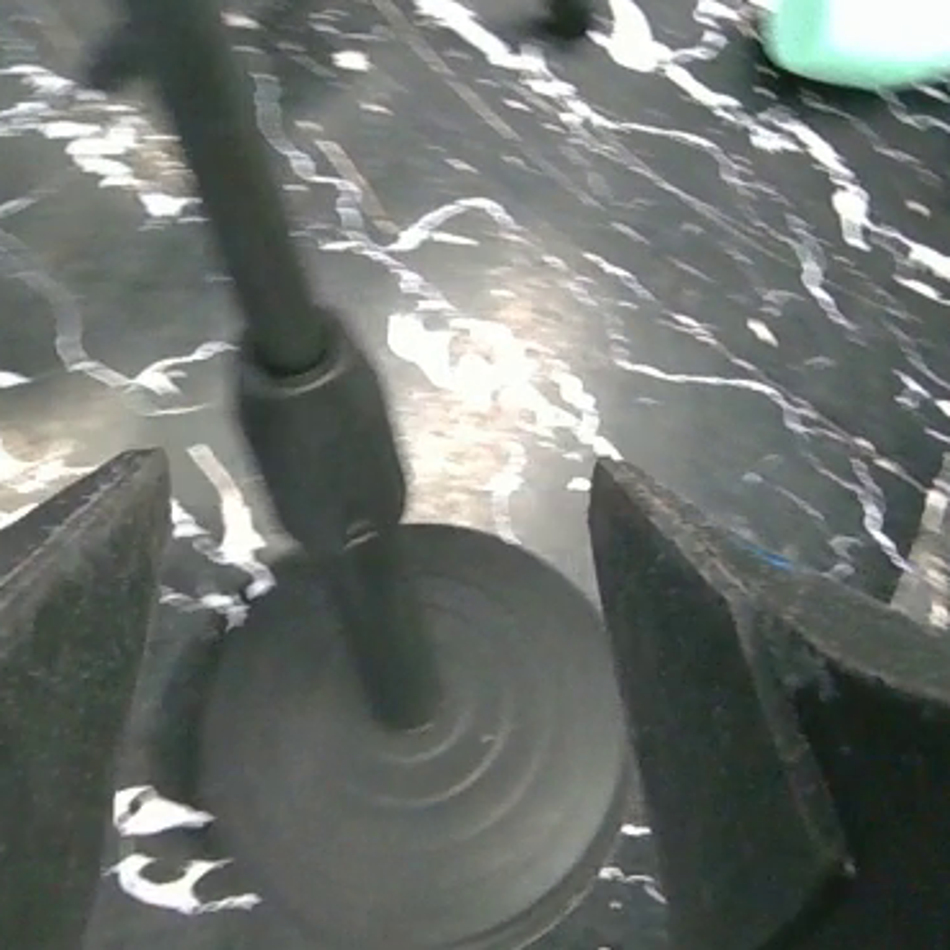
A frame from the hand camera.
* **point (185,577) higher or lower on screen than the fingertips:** lower
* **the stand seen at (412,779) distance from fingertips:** 11 cm
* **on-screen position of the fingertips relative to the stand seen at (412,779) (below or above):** above
